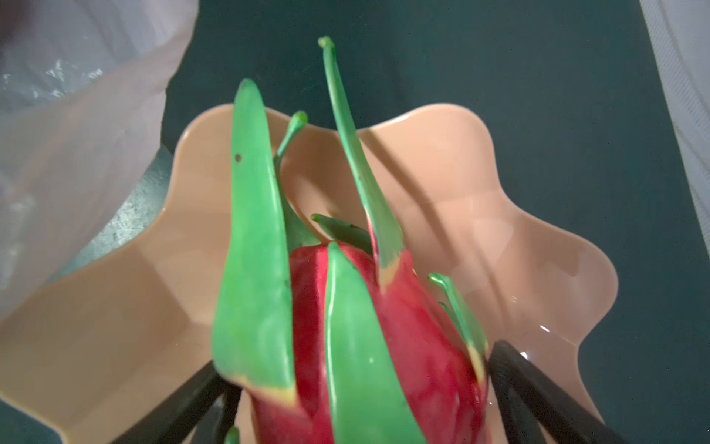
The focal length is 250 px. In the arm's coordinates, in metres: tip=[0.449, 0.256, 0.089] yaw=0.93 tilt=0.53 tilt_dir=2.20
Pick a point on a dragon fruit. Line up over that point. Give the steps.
Dragon fruit: pixel (356, 361)
Spot straight below the gripper: (360, 358)
Gap right in the image ≈ -0.006 m
Gap up in the image ≈ 0.015 m
Image right, in the arm's axes = (cos(yaw), sin(yaw)) = (cos(0.93), sin(0.93)) = (0.598, 0.802)
Image up, in the arm's axes = (-sin(yaw), cos(yaw)) = (-0.802, 0.598)
Move = gap right × image right + gap up × image up = -0.006 × (0.598, 0.802) + 0.015 × (-0.802, 0.598) = (-0.016, 0.004) m
Goal = tip + move = (0.449, 0.256) + (-0.016, 0.004) = (0.433, 0.260) m
Distance to move = √((-0.016)² + 0.004²) = 0.016 m
Lined up before the move (within 0.02 m)? 0.016 < 0.02, so yes
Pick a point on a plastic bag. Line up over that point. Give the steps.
Plastic bag: pixel (90, 56)
Spot straight below the gripper: (360, 358)
Gap right in the image ≈ -0.145 m
Gap up in the image ≈ 0.140 m
Image right, in the arm's axes = (cos(yaw), sin(yaw)) = (cos(0.93), sin(0.93)) = (0.598, 0.802)
Image up, in the arm's axes = (-sin(yaw), cos(yaw)) = (-0.802, 0.598)
Move = gap right × image right + gap up × image up = -0.145 × (0.598, 0.802) + 0.140 × (-0.802, 0.598) = (-0.199, -0.033) m
Goal = tip + move = (0.449, 0.256) + (-0.199, -0.033) = (0.250, 0.223) m
Distance to move = √((-0.199)² + (-0.033)²) = 0.202 m
Lined up before the move (within 0.02 m)? 0.202 ≥ 0.02, so no
